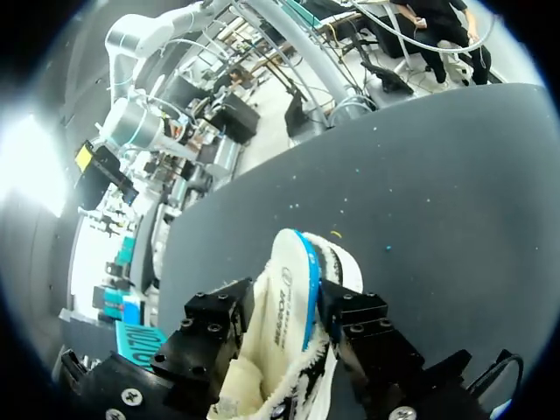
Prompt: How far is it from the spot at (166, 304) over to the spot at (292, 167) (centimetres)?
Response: It's about 50.2 cm.

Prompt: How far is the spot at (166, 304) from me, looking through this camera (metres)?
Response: It's roughly 0.407 m from the lens.

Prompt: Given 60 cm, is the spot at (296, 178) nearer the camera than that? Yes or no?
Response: yes

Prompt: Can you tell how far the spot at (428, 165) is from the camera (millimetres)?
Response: Looks like 136 mm.

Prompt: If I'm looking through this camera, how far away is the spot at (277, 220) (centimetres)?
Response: The camera is 24.1 cm from the spot at (277, 220).

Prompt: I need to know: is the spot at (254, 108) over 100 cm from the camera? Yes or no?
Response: yes

